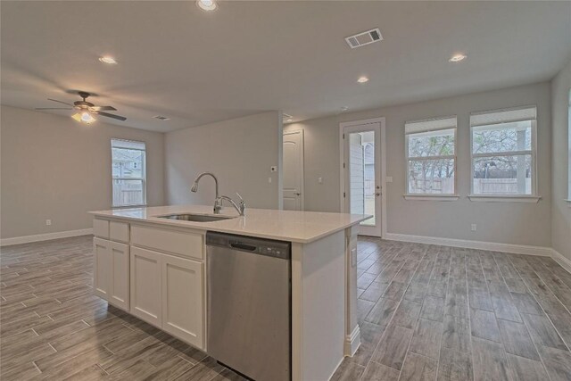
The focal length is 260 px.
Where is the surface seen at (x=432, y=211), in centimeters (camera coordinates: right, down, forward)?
(266, 37, 473)

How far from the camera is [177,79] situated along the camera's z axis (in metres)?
3.65

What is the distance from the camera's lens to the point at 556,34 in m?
2.62

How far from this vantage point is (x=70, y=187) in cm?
573

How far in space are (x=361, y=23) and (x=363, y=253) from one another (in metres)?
3.15

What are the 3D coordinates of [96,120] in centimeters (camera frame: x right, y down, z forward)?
(-426, -159, 588)

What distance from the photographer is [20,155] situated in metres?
5.05

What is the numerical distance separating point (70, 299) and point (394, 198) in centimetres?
504

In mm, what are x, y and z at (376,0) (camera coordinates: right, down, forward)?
(725, -1522, 2086)

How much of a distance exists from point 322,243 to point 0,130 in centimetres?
657

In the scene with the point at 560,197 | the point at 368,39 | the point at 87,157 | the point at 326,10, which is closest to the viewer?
the point at 326,10

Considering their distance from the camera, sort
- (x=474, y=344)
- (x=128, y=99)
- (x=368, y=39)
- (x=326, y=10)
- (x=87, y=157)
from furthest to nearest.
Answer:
1. (x=87, y=157)
2. (x=128, y=99)
3. (x=368, y=39)
4. (x=326, y=10)
5. (x=474, y=344)

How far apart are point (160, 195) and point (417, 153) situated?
6699 millimetres

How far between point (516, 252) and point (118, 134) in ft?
27.8

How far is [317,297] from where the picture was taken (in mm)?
1386

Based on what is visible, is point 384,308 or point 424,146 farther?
point 424,146

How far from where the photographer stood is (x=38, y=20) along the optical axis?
90.7 inches

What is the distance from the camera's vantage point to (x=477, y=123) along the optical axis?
4328 millimetres

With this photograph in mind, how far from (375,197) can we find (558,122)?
2792 millimetres

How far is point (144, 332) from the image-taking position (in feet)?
6.68

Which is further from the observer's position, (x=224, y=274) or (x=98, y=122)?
(x=98, y=122)

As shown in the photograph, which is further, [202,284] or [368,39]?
[368,39]

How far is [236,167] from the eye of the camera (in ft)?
19.3
